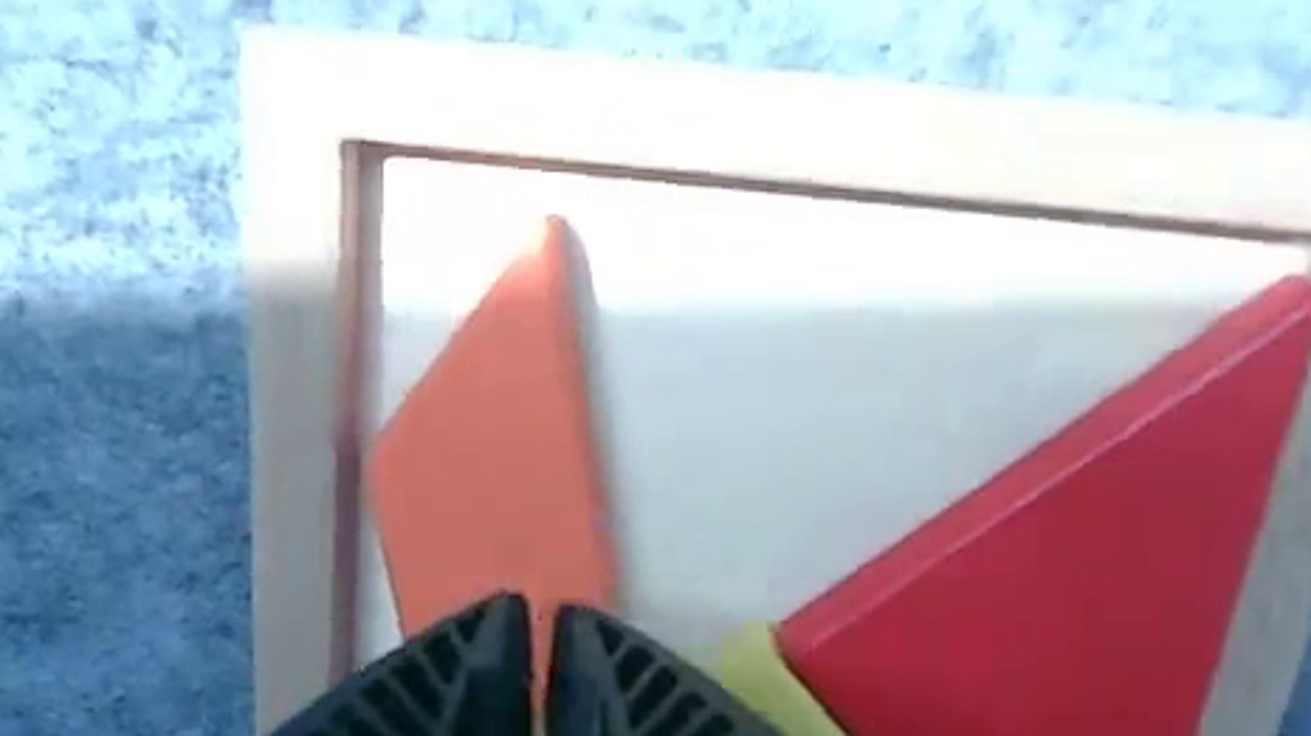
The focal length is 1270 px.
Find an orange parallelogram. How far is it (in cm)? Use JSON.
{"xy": [497, 458], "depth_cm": 14.4}
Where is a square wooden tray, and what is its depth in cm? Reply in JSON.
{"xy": [291, 399], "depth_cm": 14.3}
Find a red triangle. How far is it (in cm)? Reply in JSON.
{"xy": [1081, 621], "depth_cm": 14.3}
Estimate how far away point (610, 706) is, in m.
0.111
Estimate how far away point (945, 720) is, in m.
0.149
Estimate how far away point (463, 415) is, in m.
0.143
